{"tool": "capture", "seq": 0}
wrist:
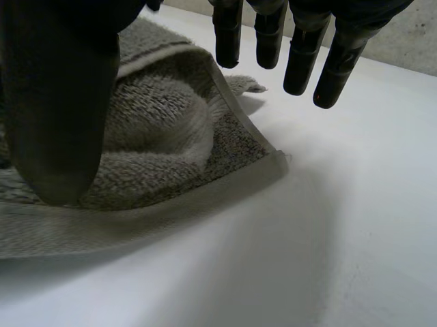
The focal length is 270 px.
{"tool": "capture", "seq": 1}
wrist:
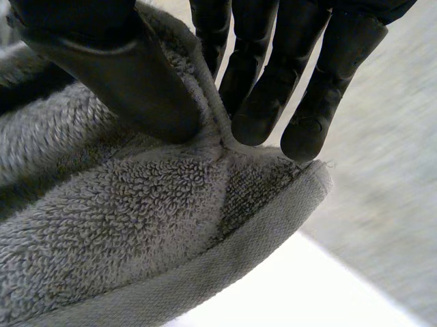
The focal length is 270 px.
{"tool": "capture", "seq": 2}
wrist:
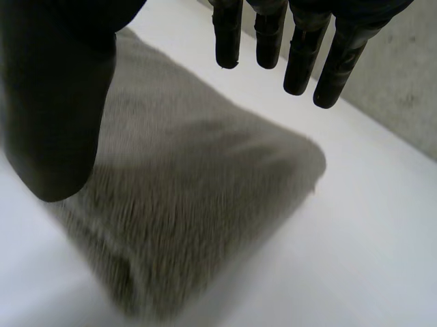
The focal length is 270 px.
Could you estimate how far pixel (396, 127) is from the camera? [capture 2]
The scene depth at pixel (396, 127) is 59.3 cm.
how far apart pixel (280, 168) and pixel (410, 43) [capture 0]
As the crow flies, pixel (280, 168) to pixel (410, 43) is 45.8 cm.
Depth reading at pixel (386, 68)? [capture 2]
The camera is separated from pixel (386, 68) by 58.1 cm.
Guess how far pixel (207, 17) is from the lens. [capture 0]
From where the picture was taken, pixel (207, 17) is about 74.3 cm away.
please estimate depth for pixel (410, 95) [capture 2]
Measured from the camera, pixel (410, 95) is 56.3 cm away.
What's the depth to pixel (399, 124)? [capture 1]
The camera sees pixel (399, 124) at a depth of 51.7 cm.
